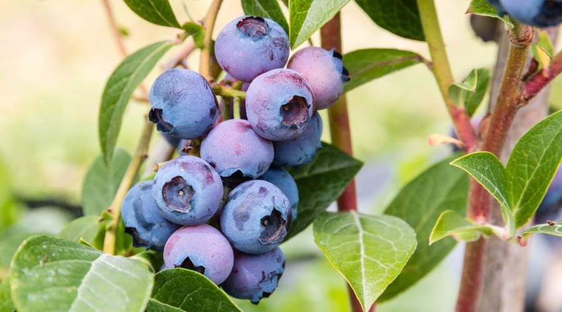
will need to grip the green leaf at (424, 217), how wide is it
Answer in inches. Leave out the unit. 0.8
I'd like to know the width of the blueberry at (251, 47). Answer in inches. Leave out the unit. 0.6
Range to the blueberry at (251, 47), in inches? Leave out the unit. 7.8
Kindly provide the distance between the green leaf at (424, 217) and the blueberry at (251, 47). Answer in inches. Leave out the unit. 3.7
